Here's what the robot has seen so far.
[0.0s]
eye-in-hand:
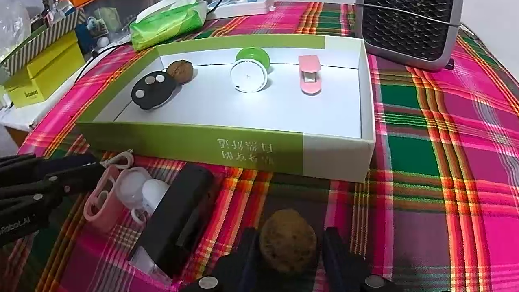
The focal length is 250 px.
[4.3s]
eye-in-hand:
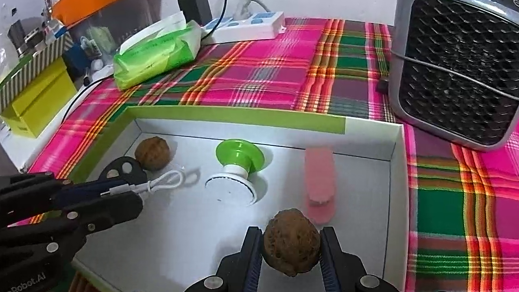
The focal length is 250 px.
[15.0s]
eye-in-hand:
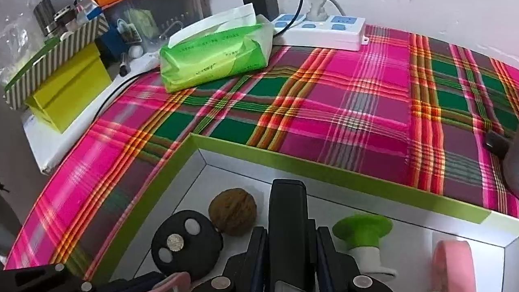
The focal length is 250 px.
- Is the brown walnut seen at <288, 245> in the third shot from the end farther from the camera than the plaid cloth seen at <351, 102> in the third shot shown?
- No.
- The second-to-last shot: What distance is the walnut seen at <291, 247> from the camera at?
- About 10.1 centimeters.
